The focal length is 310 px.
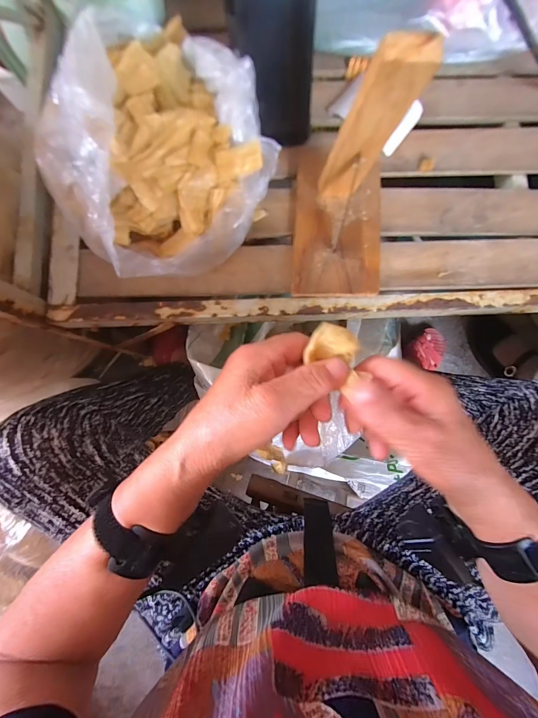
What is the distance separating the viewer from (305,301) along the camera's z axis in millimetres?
367

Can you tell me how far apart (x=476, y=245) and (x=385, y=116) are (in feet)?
0.712

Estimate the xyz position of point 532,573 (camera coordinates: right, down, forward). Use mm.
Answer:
(176, 143, 205)

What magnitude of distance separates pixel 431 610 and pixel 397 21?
0.630 m

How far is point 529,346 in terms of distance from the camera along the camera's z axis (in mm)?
668

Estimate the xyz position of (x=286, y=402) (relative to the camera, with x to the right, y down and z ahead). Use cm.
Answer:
(1.0, 2.6, 18.0)

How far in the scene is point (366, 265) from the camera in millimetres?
360

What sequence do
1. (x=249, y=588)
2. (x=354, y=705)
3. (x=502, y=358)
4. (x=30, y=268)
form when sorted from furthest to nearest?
(x=502, y=358)
(x=30, y=268)
(x=249, y=588)
(x=354, y=705)

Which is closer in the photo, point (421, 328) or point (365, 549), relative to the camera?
point (365, 549)

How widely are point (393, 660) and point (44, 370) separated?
543mm

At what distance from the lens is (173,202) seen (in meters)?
0.321

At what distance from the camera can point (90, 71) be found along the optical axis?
284mm

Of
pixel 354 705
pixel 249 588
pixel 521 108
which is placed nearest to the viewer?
pixel 354 705

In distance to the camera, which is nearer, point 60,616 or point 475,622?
point 60,616

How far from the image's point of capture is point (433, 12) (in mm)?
339

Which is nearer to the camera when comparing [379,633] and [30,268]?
[379,633]

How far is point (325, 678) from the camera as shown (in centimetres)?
20.1

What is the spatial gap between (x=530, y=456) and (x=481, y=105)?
446 millimetres

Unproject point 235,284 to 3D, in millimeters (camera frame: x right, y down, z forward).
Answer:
(-40, -89, 369)

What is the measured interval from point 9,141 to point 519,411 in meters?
0.660

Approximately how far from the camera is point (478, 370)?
2.351 feet

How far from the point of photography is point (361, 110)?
23.9 centimetres

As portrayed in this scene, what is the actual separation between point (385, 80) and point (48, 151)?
29.3cm
